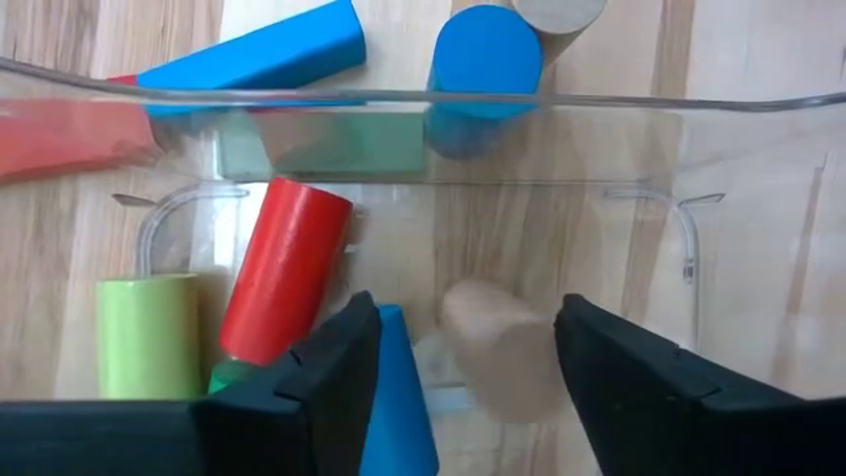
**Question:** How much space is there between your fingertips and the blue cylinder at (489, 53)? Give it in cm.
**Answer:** 7.0 cm from the fingertips.

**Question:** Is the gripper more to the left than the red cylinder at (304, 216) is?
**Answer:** No.

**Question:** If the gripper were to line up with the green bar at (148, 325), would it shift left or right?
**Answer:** Left, that's it.

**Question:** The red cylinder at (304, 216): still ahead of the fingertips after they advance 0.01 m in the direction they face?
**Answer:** Yes.

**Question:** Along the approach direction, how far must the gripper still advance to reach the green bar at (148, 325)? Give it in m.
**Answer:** The green bar at (148, 325) is 0.017 m ahead.

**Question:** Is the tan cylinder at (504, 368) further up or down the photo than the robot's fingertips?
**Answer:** In the photo, the tan cylinder at (504, 368) appears further down.

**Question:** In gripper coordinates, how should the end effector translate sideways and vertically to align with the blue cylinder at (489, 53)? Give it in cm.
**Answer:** Move 0.6 cm to the right and 6.4 cm up.

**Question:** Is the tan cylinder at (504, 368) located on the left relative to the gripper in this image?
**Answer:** No.

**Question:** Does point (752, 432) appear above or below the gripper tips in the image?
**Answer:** Point (752, 432) appears below the gripper tips in the image.

